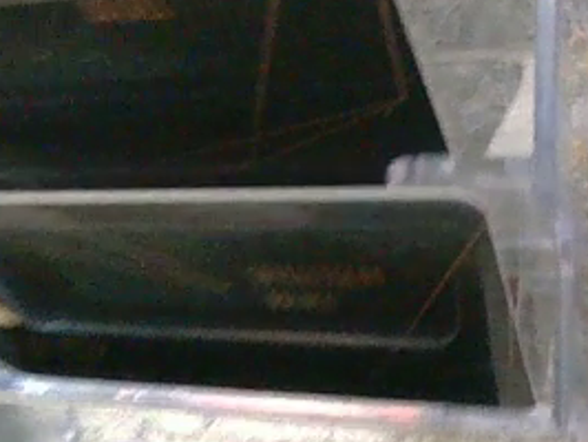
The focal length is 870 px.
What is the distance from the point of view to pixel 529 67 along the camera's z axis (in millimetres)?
138

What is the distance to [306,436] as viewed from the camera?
153mm

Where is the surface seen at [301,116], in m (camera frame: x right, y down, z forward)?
(0.001, -0.010, 0.085)

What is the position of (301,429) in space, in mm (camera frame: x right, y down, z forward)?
(1, 38, 153)

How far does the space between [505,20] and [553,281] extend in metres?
0.043

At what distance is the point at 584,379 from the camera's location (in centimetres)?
13.5

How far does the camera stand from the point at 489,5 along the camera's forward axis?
14.1cm

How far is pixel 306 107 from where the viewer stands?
0.084 metres

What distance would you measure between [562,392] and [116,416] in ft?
0.280

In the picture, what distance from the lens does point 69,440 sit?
0.563ft

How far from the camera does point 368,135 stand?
0.086 meters

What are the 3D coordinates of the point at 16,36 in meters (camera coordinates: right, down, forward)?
(-0.026, -0.017, 0.083)

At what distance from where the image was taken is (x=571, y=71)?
0.137m

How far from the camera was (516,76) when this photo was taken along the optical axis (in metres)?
0.139

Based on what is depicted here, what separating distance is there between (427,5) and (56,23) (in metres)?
0.079
